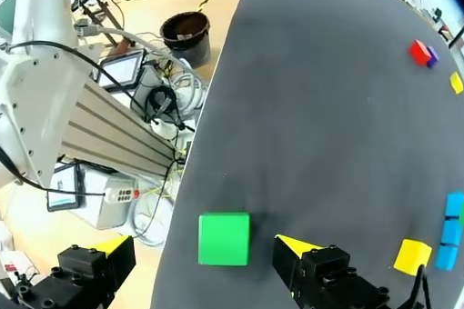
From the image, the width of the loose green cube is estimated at 2.9 centimetres.
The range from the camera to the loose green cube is 10.3 centimetres.
